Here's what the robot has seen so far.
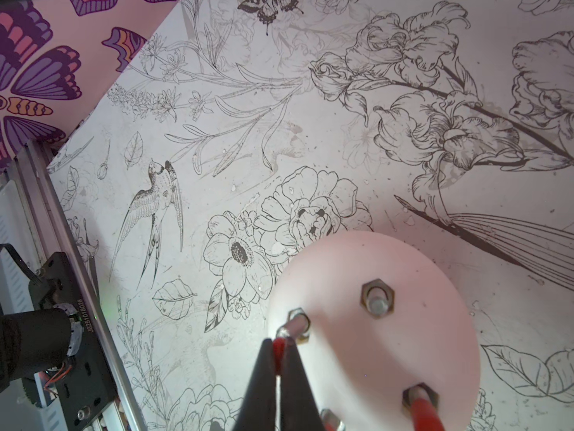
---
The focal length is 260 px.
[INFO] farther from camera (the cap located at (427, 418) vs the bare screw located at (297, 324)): bare screw
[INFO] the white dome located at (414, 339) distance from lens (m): 0.113
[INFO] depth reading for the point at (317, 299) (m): 0.128
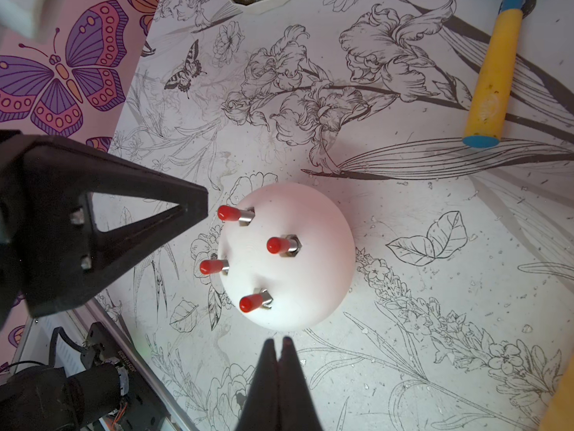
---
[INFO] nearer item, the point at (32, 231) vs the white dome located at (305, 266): point at (32, 231)
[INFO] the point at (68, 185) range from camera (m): 0.098
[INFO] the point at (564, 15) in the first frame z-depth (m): 0.211
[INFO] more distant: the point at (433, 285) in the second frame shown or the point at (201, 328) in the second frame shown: point at (201, 328) in the second frame shown
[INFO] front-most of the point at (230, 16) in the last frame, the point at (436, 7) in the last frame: point at (436, 7) in the last frame
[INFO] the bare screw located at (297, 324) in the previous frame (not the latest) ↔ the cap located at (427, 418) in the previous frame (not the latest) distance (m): 0.055
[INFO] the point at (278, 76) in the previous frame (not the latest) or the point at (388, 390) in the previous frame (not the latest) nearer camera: point at (388, 390) in the previous frame (not the latest)
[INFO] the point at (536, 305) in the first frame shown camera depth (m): 0.192
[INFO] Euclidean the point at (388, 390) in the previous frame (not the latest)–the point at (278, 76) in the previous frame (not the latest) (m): 0.276
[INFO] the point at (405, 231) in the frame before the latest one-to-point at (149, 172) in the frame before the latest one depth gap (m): 0.099
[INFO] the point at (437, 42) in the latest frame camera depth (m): 0.252
